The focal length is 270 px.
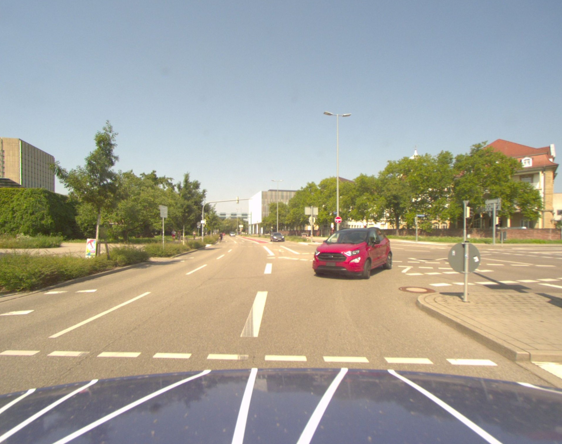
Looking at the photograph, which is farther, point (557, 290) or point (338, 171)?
point (338, 171)

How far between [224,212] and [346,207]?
34.7 m

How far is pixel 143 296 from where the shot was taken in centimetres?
668

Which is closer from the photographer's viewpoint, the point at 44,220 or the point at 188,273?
the point at 188,273

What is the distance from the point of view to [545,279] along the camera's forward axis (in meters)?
9.27

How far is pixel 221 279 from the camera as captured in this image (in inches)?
361

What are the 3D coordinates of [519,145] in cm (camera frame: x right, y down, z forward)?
(5333, -1711, 6752)

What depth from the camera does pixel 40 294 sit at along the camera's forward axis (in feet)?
21.6

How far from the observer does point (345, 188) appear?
72.1 metres

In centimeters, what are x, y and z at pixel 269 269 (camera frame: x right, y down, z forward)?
(-60, 216, 1198)

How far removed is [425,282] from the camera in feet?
28.7

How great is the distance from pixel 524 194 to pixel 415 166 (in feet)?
59.7

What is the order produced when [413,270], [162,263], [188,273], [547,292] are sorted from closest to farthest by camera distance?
[547,292] < [188,273] < [413,270] < [162,263]

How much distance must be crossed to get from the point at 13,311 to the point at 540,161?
275 feet

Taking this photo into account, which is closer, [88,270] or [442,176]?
[88,270]

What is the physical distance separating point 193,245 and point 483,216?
222ft

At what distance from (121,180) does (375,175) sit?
67.6 meters

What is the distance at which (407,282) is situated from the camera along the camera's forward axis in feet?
28.5

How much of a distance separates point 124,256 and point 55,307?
6.30 metres

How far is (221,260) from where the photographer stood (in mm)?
15303

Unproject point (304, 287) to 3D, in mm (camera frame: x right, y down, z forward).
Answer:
(621, 1982, 7957)

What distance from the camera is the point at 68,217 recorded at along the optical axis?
30243mm

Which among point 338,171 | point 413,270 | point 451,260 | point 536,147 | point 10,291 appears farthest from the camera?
point 536,147
